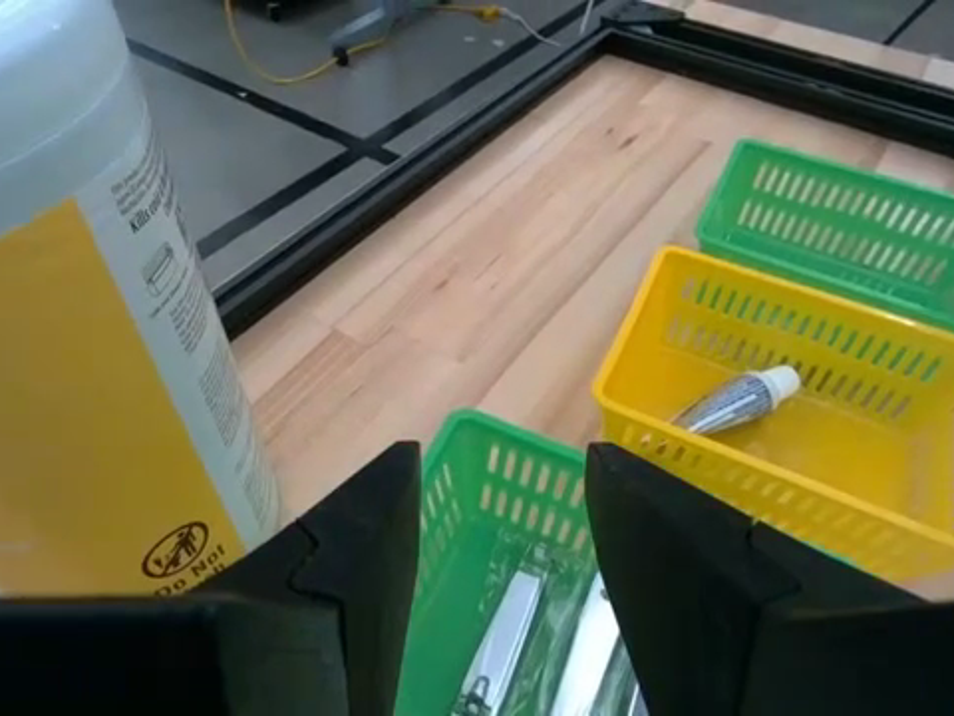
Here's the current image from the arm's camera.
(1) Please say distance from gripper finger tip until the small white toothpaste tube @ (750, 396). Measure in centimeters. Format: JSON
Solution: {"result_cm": 22.6}
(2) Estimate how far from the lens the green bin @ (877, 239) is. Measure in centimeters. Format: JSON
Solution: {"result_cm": 38.0}
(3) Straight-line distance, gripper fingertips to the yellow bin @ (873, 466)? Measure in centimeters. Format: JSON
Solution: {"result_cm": 27.2}
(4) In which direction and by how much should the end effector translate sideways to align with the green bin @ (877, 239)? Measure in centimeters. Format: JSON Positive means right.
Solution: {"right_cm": 24.4}
